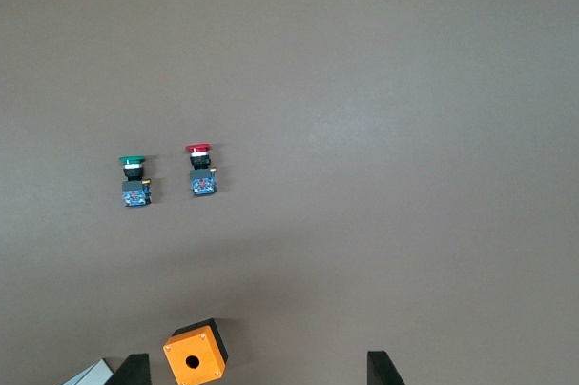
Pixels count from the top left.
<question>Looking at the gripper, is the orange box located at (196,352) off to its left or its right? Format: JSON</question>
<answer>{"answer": "left"}</answer>
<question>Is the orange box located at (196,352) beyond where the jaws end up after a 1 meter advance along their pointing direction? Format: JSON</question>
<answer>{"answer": false}</answer>
